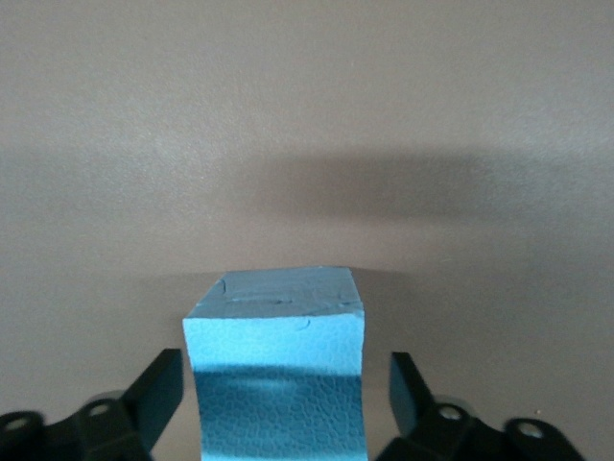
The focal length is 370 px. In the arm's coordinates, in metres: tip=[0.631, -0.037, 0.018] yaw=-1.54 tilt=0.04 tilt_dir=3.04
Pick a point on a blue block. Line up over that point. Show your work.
Blue block: at (276, 370)
Spot straight below the gripper: (286, 375)
Gap right in the image ≈ 0.001 m
Gap up in the image ≈ 0.026 m
Image right, in the arm's axes = (cos(yaw), sin(yaw)) = (cos(-1.54), sin(-1.54)) = (0.031, -1.000)
Image up, in the arm's axes = (-sin(yaw), cos(yaw)) = (1.000, 0.031)
Move = gap right · image right + gap up · image up = 0.001 · (0.031, -1.000) + 0.026 · (1.000, 0.031) = (0.026, 0.000) m
Target = tip + move = (0.631, -0.037) + (0.026, 0.000) = (0.657, -0.037) m
Distance to move = √(0.026² + 0.000²) = 0.026 m
Lined up before moving (within 0.02 m)? 0.026 ≥ 0.02, so no
